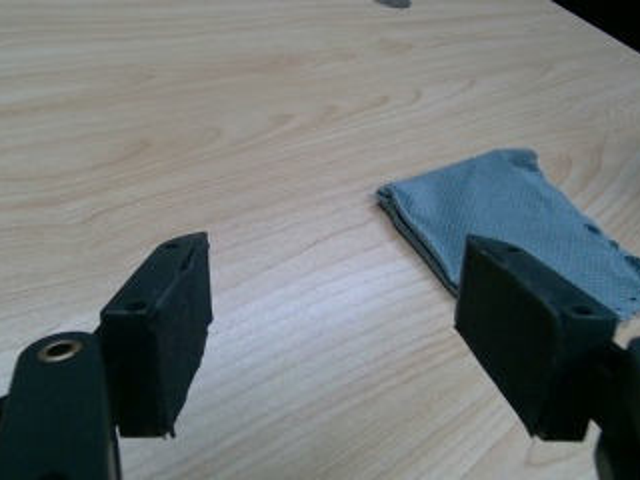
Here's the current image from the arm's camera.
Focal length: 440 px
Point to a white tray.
no white tray in view
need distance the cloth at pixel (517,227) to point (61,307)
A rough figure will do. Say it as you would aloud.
nine inches
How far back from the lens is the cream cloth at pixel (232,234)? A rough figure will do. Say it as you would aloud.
cream cloth not found
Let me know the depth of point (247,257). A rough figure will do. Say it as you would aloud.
eight inches
